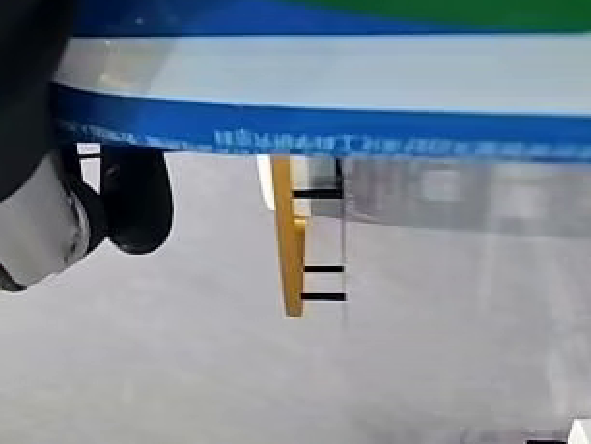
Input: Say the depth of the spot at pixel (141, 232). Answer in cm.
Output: 15.5
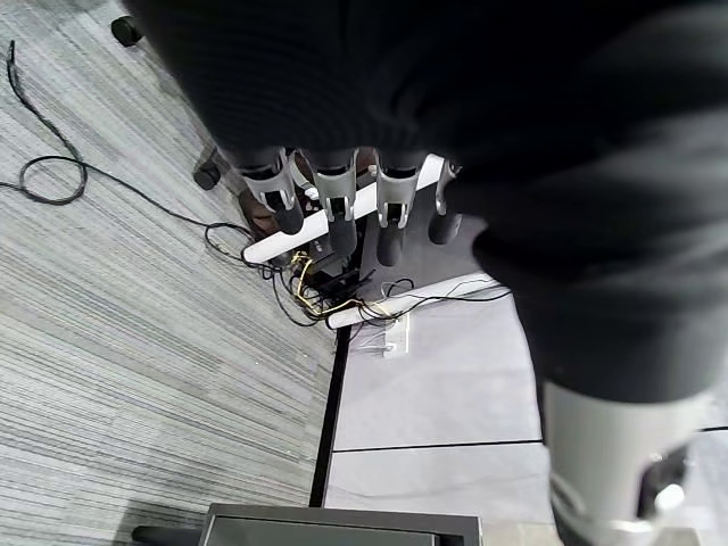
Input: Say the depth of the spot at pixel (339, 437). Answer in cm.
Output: 94.1
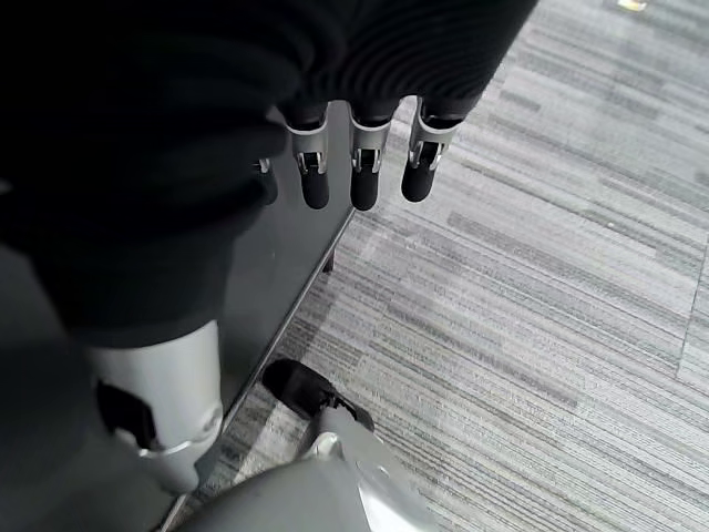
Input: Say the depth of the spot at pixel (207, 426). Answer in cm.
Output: 9.3
